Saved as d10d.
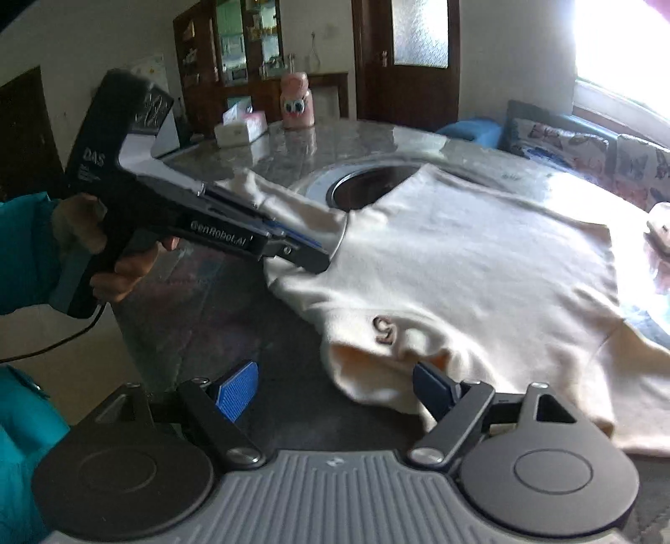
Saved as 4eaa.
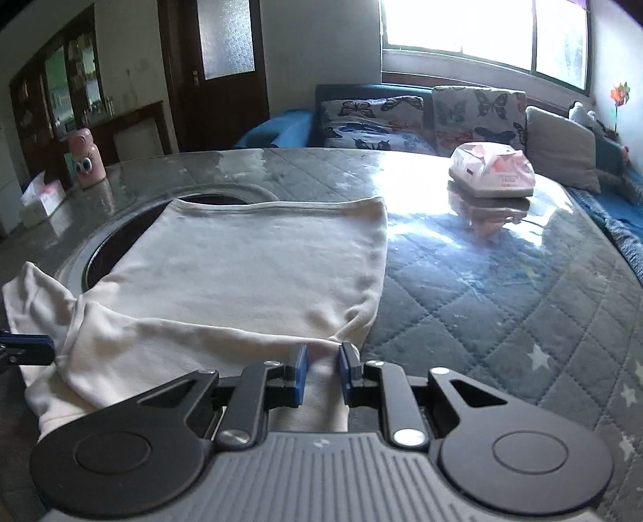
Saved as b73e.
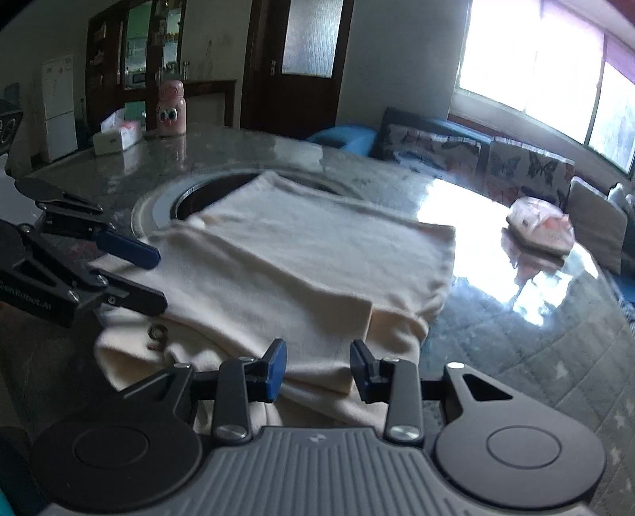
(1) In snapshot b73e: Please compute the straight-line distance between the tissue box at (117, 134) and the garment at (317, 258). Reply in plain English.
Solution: The segment joining the tissue box at (117, 134) and the garment at (317, 258) has a length of 59.9 centimeters.
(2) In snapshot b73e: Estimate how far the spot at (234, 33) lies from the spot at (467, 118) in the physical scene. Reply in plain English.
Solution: The segment joining the spot at (467, 118) and the spot at (234, 33) has a length of 209.6 centimeters.
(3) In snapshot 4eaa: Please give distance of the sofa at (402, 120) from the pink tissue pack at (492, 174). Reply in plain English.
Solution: Between the sofa at (402, 120) and the pink tissue pack at (492, 174), the distance is 144.2 centimeters.
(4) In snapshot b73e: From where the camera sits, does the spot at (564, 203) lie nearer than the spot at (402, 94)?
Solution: yes
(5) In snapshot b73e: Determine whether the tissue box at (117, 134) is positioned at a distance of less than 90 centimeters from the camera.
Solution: yes
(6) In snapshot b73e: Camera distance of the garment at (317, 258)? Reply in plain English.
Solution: The garment at (317, 258) sits 28.2 centimeters from the camera.
